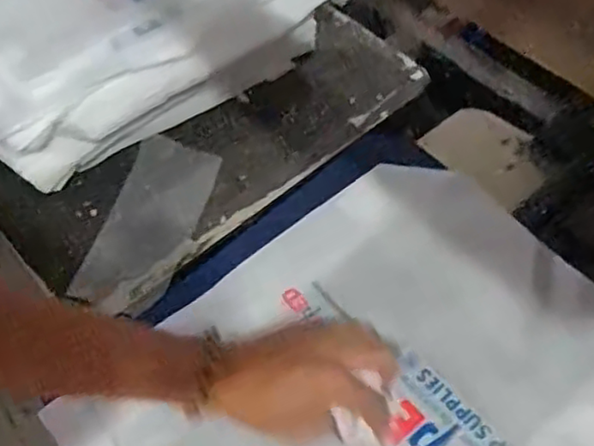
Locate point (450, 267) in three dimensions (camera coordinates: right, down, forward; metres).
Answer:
(0.121, 0.038, 0.558)

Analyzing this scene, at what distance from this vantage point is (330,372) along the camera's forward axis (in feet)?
1.497

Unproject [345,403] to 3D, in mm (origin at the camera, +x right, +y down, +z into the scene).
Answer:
(33, 129, 467)

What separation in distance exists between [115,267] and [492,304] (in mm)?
389

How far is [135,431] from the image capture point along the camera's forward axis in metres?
0.489

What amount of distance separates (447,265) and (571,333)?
0.103 meters

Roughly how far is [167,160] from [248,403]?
392 millimetres

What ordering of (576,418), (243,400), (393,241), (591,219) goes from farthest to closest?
(591,219)
(393,241)
(576,418)
(243,400)

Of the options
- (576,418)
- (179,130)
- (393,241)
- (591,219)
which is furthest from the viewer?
(179,130)

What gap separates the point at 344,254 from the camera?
56.2 cm

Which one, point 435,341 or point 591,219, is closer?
point 435,341

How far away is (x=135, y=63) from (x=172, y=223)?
0.589ft

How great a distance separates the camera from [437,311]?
0.554 m

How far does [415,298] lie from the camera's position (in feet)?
1.827

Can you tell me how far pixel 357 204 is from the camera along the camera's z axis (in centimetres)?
56.3

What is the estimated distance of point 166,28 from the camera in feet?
2.374

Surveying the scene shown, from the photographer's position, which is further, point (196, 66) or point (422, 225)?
point (196, 66)

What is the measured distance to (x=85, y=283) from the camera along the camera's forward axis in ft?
2.288

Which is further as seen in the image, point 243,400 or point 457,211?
point 457,211

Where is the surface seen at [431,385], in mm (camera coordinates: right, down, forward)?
(100, 126, 518)

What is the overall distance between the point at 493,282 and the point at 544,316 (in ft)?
0.148

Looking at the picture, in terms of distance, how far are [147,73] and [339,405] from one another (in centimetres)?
42.3

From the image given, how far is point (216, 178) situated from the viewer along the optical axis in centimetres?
75.5
